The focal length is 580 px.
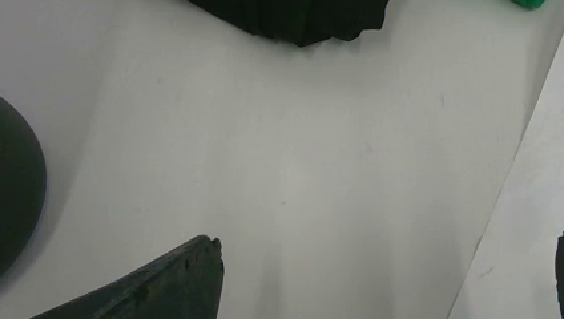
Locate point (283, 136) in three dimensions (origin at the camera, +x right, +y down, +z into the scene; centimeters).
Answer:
(0.2, -0.9, 22.7)

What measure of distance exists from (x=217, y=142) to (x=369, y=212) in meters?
0.065

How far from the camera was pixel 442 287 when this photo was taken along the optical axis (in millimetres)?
190

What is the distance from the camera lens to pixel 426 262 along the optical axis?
195 mm

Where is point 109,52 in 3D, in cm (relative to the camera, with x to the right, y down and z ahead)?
(-6.9, -4.4, 25.7)

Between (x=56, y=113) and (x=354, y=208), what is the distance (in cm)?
12.3

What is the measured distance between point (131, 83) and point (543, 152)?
0.546ft

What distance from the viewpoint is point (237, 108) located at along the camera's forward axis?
0.236 metres

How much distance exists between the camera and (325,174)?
0.711 feet

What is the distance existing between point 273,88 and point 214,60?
29 mm

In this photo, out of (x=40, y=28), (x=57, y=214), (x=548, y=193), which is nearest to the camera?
(x=548, y=193)

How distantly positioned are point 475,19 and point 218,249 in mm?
160

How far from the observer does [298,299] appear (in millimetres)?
195

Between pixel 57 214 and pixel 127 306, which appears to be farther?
pixel 57 214

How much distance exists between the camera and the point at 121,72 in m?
0.251

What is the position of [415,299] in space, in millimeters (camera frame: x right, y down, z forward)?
(45, 48, 189)

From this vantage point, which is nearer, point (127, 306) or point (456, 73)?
point (127, 306)

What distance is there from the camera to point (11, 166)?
0.680 feet

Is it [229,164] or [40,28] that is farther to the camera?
[40,28]

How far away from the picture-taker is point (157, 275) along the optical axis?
0.117 metres

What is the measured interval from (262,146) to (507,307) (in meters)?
0.108

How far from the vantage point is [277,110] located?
23.3 cm

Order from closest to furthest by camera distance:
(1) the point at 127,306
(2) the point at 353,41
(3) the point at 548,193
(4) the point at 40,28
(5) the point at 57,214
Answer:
1. (1) the point at 127,306
2. (3) the point at 548,193
3. (5) the point at 57,214
4. (2) the point at 353,41
5. (4) the point at 40,28
